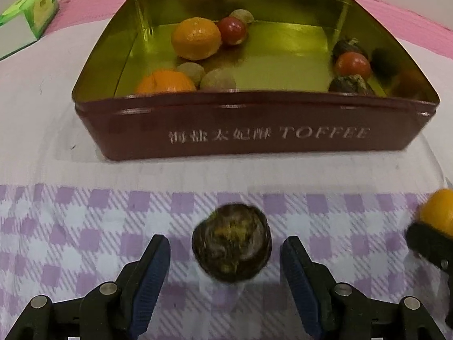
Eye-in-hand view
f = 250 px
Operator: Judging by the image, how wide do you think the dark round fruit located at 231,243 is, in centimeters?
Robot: roughly 3.5 centimeters
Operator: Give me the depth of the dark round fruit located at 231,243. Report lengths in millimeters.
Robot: The depth is 103 millimeters.
